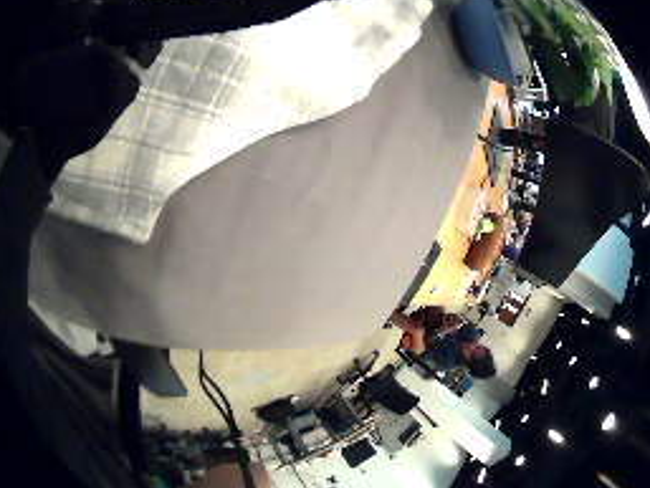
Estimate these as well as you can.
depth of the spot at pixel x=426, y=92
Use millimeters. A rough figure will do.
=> About 149 mm.
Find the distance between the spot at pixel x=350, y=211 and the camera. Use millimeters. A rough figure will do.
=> About 148 mm.
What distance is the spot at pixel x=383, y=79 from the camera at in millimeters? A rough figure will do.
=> About 121 mm.
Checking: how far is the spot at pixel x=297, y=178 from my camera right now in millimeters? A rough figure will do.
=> About 116 mm.
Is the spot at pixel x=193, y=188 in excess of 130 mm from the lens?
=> No.
